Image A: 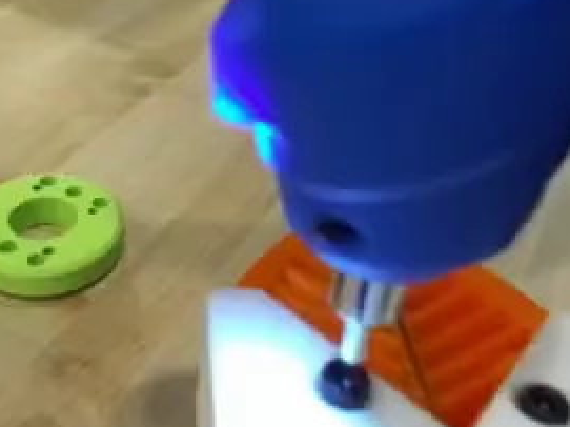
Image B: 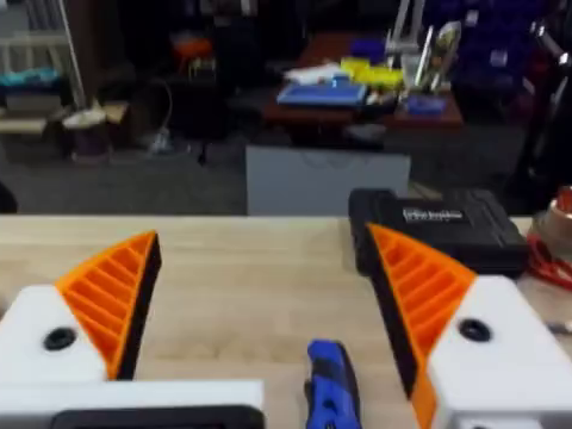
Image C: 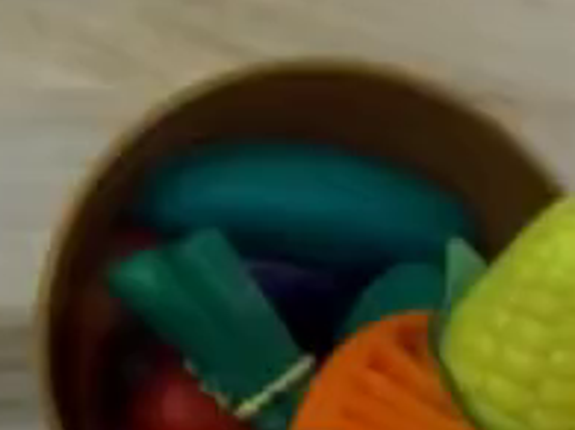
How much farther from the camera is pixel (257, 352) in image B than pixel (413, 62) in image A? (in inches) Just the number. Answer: 16.6
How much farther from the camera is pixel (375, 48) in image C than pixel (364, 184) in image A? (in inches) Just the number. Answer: 10.2
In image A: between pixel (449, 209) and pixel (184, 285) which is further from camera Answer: pixel (184, 285)
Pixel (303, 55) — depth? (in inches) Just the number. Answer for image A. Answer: 4.2
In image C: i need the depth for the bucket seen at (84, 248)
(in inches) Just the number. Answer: 10.0
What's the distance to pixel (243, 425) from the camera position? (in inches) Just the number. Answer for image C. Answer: 10.2
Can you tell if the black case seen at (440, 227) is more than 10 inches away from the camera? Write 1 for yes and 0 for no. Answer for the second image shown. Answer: 1
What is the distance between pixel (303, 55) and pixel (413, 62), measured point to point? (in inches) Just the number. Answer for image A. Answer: 0.6
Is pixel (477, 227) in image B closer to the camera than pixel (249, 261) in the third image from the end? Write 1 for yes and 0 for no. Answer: 0
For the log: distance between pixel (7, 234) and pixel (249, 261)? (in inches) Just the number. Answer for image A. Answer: 5.2
